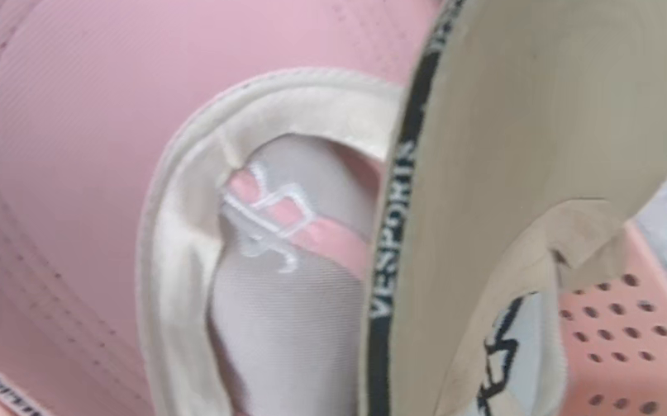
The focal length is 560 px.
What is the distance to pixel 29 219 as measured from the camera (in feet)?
0.47

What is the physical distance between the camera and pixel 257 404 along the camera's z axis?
191 millimetres

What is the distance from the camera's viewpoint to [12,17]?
0.479ft

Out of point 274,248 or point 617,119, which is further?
point 274,248

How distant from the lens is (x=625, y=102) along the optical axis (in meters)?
0.14

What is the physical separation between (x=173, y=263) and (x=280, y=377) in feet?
0.17

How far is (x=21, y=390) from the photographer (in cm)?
12.8

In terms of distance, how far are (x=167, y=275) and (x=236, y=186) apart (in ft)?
0.13

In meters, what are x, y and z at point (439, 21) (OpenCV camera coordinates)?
(0.016, -0.025, 0.084)

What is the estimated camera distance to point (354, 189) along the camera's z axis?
0.723ft

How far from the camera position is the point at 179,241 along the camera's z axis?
18.0 centimetres

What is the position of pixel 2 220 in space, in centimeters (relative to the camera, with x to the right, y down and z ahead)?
(-7.7, 0.4, 13.8)

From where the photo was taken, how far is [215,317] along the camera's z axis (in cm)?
18.7

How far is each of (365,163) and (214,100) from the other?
0.222 feet

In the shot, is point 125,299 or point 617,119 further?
point 125,299

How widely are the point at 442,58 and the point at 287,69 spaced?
121 mm

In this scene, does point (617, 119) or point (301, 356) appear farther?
point (301, 356)

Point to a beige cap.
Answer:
[550,125]
